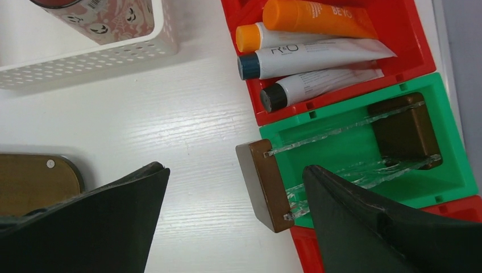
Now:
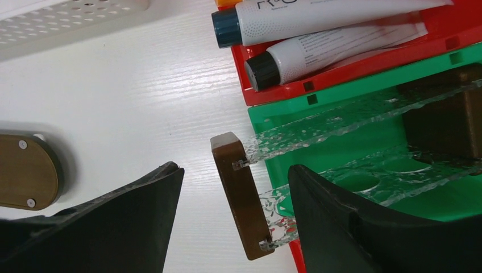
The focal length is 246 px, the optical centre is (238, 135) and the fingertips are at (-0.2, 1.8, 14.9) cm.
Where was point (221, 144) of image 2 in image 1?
[254, 141]
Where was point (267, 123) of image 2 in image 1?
[277, 137]
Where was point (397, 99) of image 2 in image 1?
[369, 116]
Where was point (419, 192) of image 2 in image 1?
[393, 177]
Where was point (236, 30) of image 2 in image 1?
[257, 67]
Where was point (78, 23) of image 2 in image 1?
[120, 62]
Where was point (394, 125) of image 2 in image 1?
[369, 142]
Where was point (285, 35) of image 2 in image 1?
[290, 72]
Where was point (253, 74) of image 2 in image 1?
[268, 98]
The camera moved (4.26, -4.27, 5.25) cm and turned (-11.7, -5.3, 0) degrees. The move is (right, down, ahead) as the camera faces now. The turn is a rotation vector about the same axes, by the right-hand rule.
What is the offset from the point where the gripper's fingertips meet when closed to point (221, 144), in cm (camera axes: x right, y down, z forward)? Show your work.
In image 1: (254, 141)
Lens distortion: small
Without the rotation = (254, 141) rotated by (11.7, 5.3, 0) degrees = (278, 90)
Disparity in x = 278 - 221 = 57 px
Pixels from centre = 278 - 238 = 40 px
Depth = (focal length * move right - pixels from centre * move ahead) / disparity = (246 * 4.26 - 40 * 5.25) / 57 = (1047.96 - 210) / 57 = 837.96 / 57 = 14.7 cm
Right of the camera = (x - centre x) * depth / focal length = (221 - 238) * 14.7 / 246 = -1.0 cm
Down from the camera = (y - centre y) * depth / focal length = (144 - 135) * 14.7 / 246 = 0.5 cm
From the fingertips = (right, down, depth) - fingertips = (-1.0, 0.5, 14.7) - (-0.2, 1.8, 14.9) = (-0.8, -1.3, -0.2) cm
If I closed now, would that point be between the fingertips? maybe
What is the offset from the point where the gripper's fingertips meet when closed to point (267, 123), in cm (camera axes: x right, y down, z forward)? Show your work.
In image 1: (277, 137)
Lens distortion: small
Without the rotation = (277, 137) rotated by (11.7, 5.3, 0) degrees = (302, 86)
Disparity in y = 86 - 123 = -37 px
Pixels from centre = 86 - 135 = -49 px
Depth = (focal length * move down - pixels from centre * move ahead) / disparity = (246 * (-4.27) - (-49) * 5.25) / (-37) = (-1050.42 - (-257.25)) / (-37) = -793.17 / (-37) = 21.4 cm
Right of the camera = (x - centre x) * depth / focal length = (267 - 238) * 21.4 / 246 = 2.5 cm
Down from the camera = (y - centre y) * depth / focal length = (123 - 135) * 21.4 / 246 = -1.0 cm
From the fingertips = (right, down, depth) - fingertips = (2.5, -1.0, 21.4) - (-0.2, 1.8, 14.9) = (2.7, -2.8, 6.5) cm
If I closed now, would that point be between the fingertips? no
